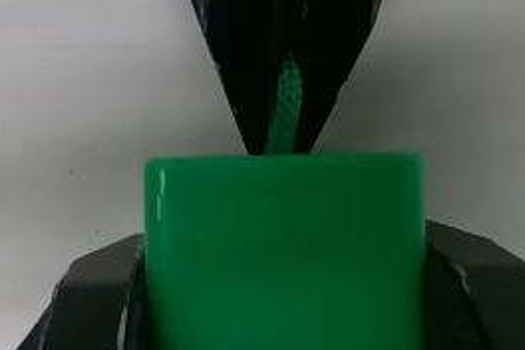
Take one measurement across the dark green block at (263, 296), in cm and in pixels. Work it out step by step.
Actual size ~ 2.8 cm
Endpoints: (150, 296), (420, 296)
Apparent size = 420 - 150 = 270 px
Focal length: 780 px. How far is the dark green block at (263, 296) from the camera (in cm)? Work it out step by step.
Depth = focal length * actual size / apparent size = 780 * 2.8 / 270 = 8.1 cm
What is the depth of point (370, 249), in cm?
7.9
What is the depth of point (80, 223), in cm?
10.3
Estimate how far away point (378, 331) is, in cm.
7.8
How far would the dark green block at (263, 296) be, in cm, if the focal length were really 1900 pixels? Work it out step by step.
Depth = focal length * actual size / apparent size = 1900 * 2.8 / 270 = 19.7 cm
